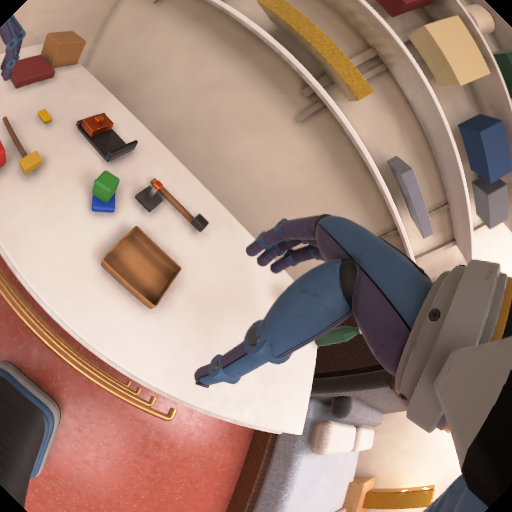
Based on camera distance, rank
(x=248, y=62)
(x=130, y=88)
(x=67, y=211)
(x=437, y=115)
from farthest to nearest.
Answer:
(x=130, y=88), (x=248, y=62), (x=437, y=115), (x=67, y=211)

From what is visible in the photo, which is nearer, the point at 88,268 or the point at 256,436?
the point at 88,268

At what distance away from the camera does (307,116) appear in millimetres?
769

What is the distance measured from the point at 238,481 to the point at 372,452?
1.904 meters

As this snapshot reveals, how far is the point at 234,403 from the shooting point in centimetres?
44.3

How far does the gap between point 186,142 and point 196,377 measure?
1205 mm

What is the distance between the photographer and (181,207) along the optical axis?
0.550 m

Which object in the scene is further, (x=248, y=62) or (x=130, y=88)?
(x=130, y=88)

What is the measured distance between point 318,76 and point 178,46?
0.738 metres

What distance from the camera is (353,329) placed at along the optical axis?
0.727 meters

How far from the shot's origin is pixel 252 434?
1247mm

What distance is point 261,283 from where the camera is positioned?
711 millimetres

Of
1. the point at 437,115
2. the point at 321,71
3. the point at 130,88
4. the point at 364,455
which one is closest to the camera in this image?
the point at 437,115

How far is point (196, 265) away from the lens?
54.2 cm

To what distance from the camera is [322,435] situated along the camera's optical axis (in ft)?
3.171

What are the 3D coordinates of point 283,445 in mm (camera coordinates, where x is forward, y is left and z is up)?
(1058, -202, -1392)

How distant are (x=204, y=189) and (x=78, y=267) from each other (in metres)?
0.483

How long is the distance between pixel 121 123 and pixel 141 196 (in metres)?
0.332

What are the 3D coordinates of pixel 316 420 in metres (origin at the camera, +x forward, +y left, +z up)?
(1.185, -0.463, -1.259)

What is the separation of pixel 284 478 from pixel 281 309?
168.1cm

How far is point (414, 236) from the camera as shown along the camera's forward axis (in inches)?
39.17

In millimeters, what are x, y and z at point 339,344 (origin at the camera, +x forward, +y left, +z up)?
(1421, -651, -690)

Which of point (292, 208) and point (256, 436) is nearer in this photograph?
point (292, 208)
